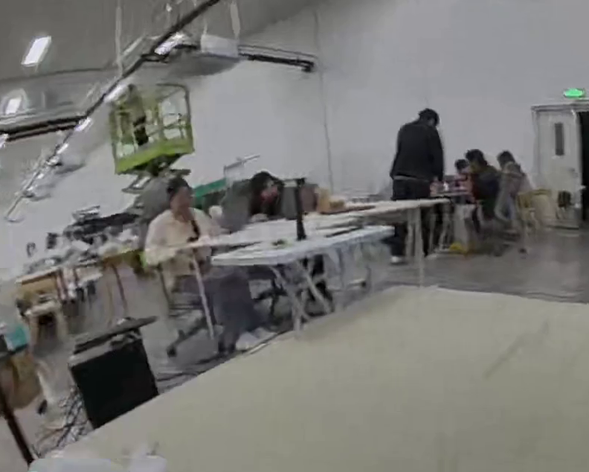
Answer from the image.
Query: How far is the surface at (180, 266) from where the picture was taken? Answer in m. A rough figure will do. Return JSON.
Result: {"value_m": 2.8}
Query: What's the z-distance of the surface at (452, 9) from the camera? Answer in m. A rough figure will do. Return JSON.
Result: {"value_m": 6.9}
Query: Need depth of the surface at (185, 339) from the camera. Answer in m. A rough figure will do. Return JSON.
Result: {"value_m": 3.0}
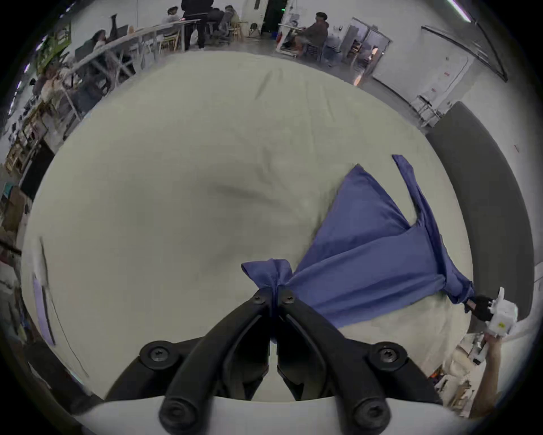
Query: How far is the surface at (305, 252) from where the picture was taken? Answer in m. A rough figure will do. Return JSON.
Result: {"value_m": 0.2}
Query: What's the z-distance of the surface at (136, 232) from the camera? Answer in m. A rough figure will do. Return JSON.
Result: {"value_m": 0.2}
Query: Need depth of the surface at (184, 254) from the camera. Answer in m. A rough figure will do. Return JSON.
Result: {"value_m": 0.2}
